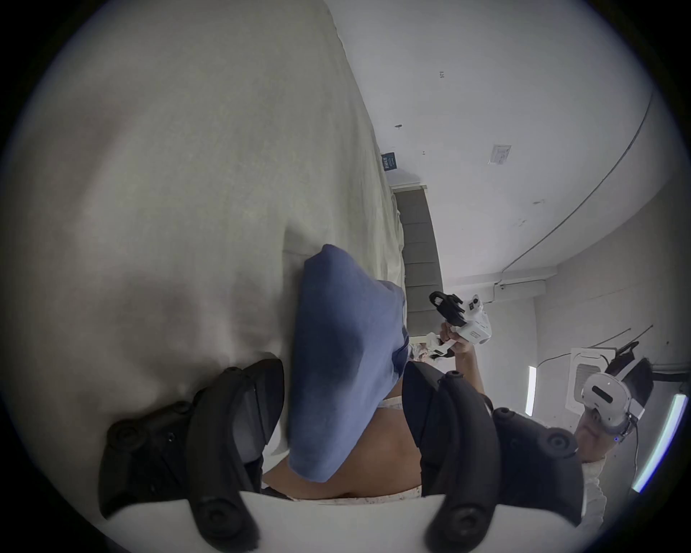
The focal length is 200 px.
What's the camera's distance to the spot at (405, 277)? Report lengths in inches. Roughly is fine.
52
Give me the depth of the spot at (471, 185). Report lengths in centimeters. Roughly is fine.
150
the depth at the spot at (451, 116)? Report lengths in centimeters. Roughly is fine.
87
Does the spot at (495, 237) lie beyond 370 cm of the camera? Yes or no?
No
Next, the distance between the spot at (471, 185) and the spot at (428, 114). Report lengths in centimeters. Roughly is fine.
89
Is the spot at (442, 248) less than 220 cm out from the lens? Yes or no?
No
